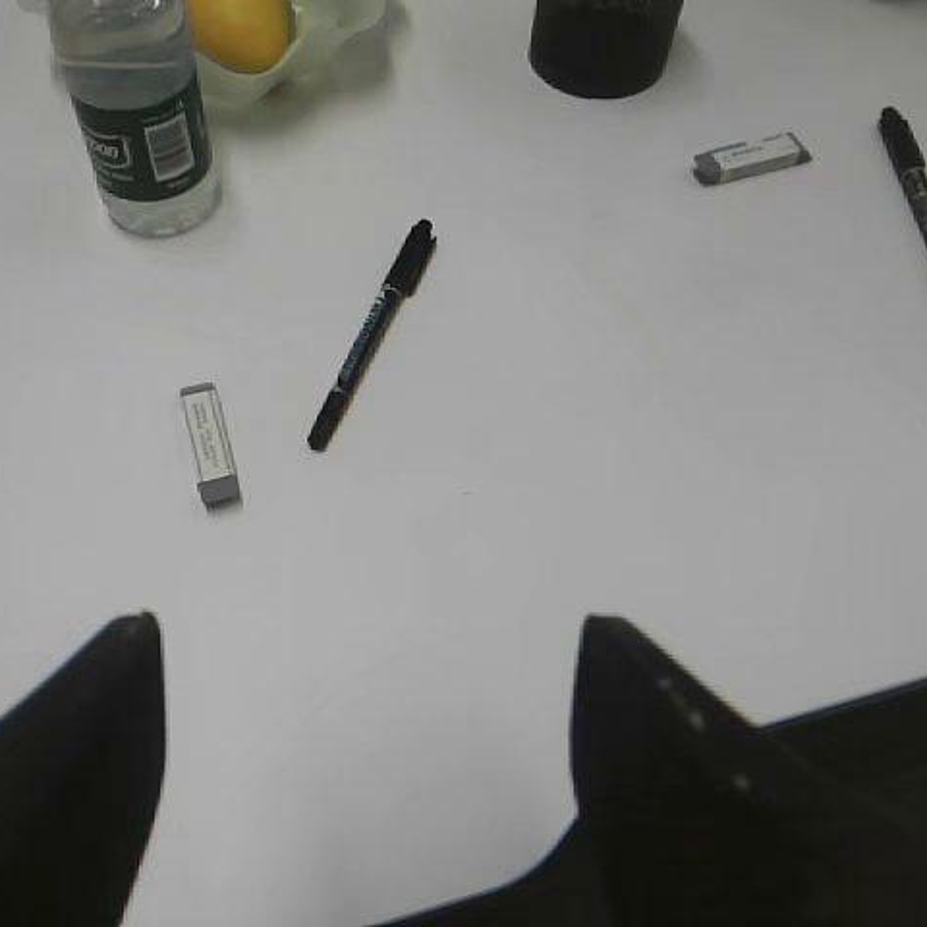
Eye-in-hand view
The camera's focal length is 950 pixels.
- After turning this image 90 degrees to the left, is the bottle located at <126, 62> in the bottom or top half? Return JSON.
- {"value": "bottom"}
- Does the bottle located at <126, 62> fall inside the right half of the frame? Return JSON.
- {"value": "no"}
